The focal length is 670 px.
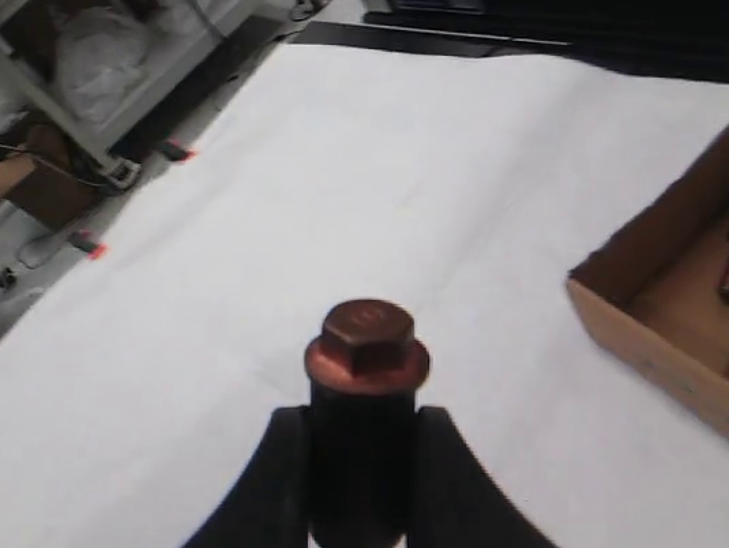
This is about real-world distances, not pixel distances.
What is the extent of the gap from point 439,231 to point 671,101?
15.4 cm

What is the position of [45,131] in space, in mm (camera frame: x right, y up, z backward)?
(-982, 439, -2070)

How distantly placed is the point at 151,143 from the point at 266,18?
24.27 inches

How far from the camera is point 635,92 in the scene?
16.35 inches

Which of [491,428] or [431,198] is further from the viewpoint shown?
[431,198]

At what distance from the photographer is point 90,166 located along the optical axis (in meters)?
2.14

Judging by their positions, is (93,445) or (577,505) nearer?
(577,505)

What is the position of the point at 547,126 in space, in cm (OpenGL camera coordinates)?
(11.7, 9.5, -43.3)

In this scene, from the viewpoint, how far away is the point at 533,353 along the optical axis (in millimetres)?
344

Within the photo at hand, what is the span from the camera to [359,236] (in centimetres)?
46.2

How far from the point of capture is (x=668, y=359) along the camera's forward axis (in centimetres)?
26.7

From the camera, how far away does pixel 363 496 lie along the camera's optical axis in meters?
0.11

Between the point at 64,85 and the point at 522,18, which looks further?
the point at 64,85

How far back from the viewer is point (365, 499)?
108 millimetres

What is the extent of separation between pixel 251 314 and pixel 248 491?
383 millimetres

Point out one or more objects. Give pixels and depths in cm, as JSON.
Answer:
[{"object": "copper bolt", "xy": [365, 342], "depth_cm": 9.9}]

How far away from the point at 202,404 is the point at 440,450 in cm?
36.4

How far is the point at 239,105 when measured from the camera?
65.9 centimetres
